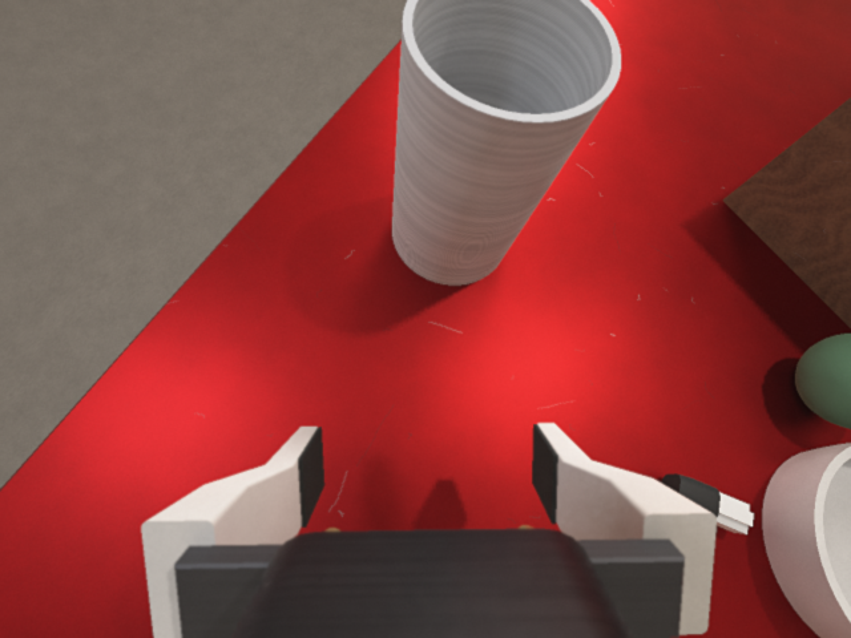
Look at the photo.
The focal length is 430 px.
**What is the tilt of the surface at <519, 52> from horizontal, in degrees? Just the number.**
89

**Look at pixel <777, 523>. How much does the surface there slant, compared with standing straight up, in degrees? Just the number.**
6

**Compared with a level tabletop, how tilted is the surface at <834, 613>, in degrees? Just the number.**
89

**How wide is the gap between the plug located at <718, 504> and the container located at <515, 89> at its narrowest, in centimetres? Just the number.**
11.7

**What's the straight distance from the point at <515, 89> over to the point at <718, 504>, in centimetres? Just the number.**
18.2

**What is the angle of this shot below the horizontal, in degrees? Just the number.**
68

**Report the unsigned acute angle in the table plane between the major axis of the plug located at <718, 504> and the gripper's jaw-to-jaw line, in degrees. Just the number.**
22

